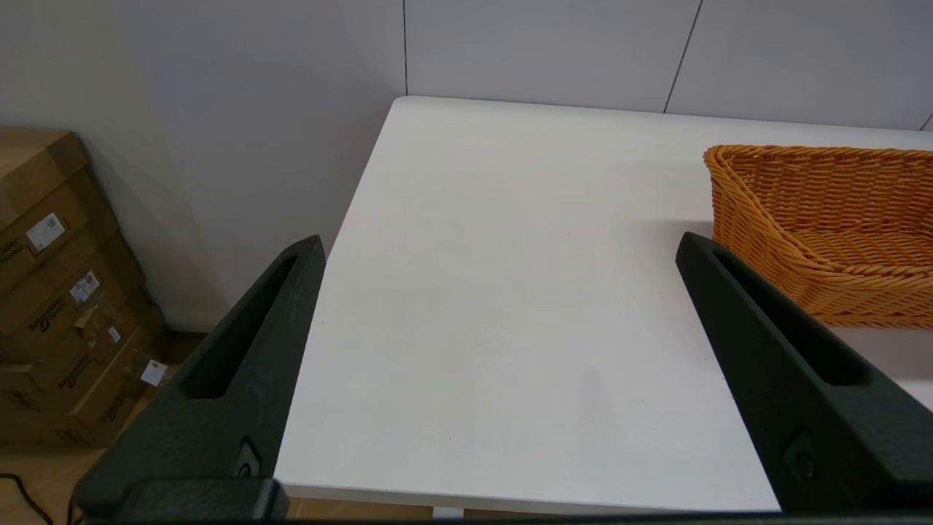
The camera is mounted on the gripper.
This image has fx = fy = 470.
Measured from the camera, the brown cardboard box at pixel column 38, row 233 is 31 inches away.
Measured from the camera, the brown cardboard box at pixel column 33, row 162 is 30 inches away.
